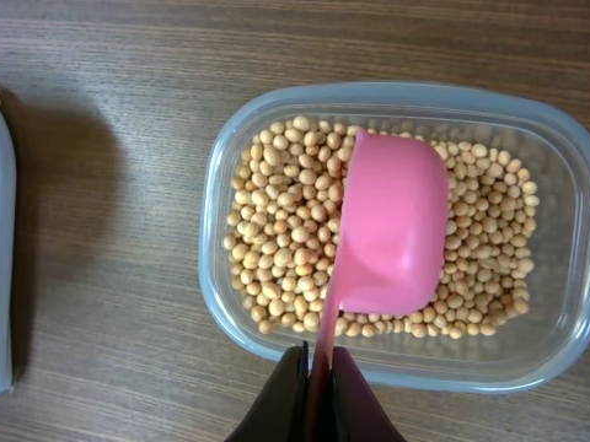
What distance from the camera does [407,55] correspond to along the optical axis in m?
0.222

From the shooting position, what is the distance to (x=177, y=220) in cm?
25.5

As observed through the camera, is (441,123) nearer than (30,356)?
Yes

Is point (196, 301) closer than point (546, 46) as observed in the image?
No

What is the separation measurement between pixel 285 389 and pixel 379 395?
0.184 meters

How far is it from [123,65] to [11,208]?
0.119 metres

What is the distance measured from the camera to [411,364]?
0.162 m

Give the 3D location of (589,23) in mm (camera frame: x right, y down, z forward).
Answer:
(157, -105, 200)

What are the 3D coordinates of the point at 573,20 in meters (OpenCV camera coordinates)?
(0.149, -0.108, 0.202)

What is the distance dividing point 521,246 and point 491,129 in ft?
0.196

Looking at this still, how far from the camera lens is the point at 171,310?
10.15 inches

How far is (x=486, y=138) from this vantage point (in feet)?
0.557

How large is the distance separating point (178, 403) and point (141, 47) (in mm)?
229

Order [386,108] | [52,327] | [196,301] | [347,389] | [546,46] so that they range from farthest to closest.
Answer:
[52,327], [196,301], [546,46], [386,108], [347,389]

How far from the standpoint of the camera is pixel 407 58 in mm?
222

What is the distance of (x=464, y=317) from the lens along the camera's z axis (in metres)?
0.183

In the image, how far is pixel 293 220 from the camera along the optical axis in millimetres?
176

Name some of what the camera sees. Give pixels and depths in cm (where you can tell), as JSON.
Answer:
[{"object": "smooth pink scoop", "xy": [393, 240], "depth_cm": 12.5}, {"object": "beans", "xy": [279, 233], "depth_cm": 17.5}, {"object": "clear plastic tub", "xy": [579, 246]}]
